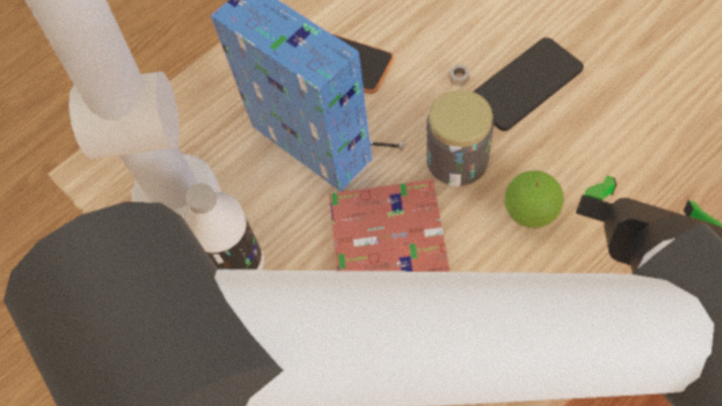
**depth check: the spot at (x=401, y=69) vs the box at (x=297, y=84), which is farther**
Checking the spot at (x=401, y=69) against the box at (x=297, y=84), the farther from the camera turns out to be the spot at (x=401, y=69).

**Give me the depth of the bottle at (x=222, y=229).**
In this image, the depth of the bottle at (x=222, y=229) is roughly 805 millimeters.

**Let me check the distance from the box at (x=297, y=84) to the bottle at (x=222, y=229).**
The estimated distance from the bottle at (x=222, y=229) to the box at (x=297, y=84) is 174 millimeters.

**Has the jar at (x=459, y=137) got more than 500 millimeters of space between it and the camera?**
yes

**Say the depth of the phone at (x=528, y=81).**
The estimated depth of the phone at (x=528, y=81) from the camera is 1016 millimeters.

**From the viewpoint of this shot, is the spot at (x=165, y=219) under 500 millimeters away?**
yes

